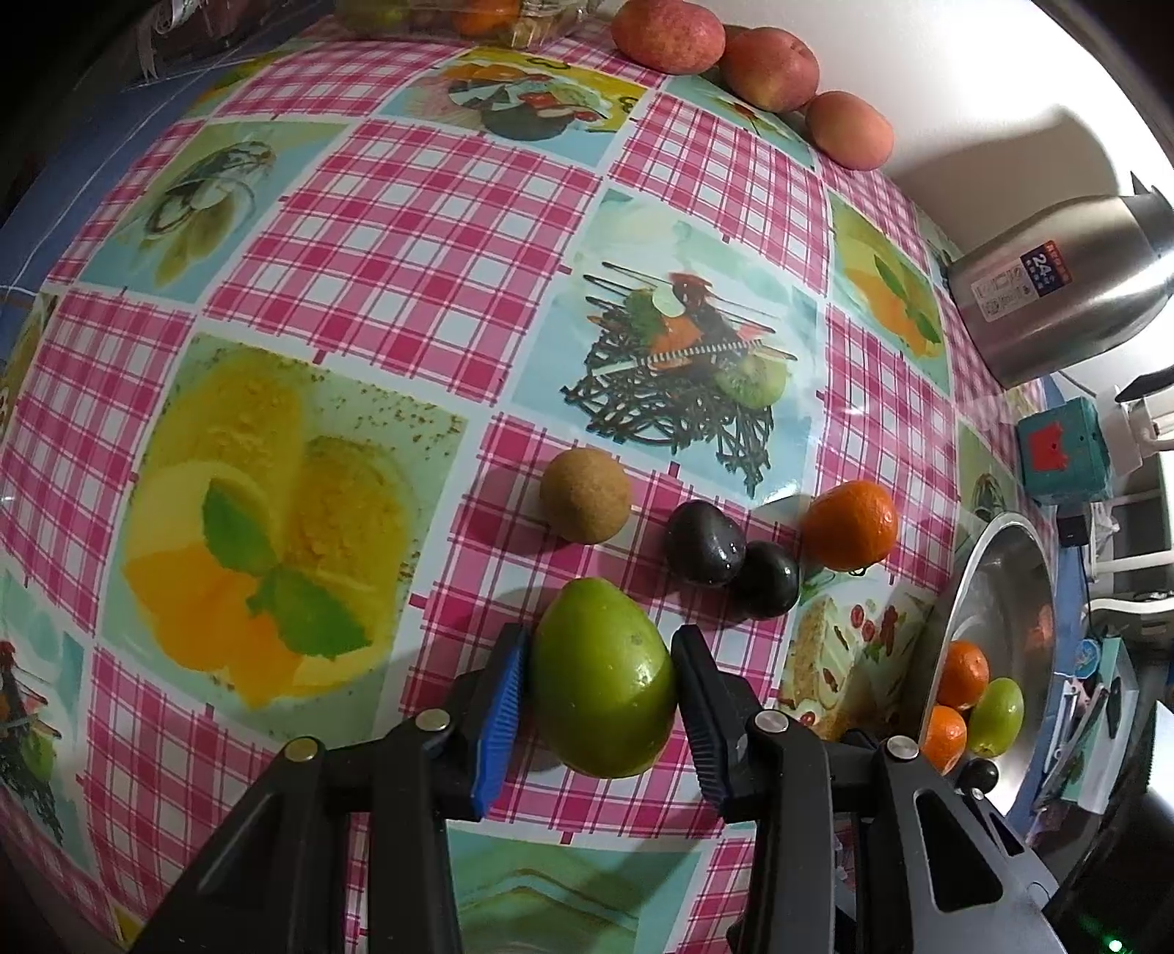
Q1. the green oval fruit at (602, 674) how wide
Use meters.
A1. The true width of the green oval fruit at (602, 674) is 0.035 meters.

Q2. Teleop here, how wide is the brown round fruit at (585, 495) so I can set the jaws? Use meters.
A2. The real width of the brown round fruit at (585, 495) is roughly 0.025 meters.

Q3. the depth at the brown round fruit at (585, 495)? Use meters.
A3. Along the camera's viewing axis, the brown round fruit at (585, 495) is 0.117 meters out.

Q4. Which is at less depth: the orange at (851, 525) or the green oval fruit at (602, 674)?
A4. Depth-wise, of the orange at (851, 525) and the green oval fruit at (602, 674), the nearer is the green oval fruit.

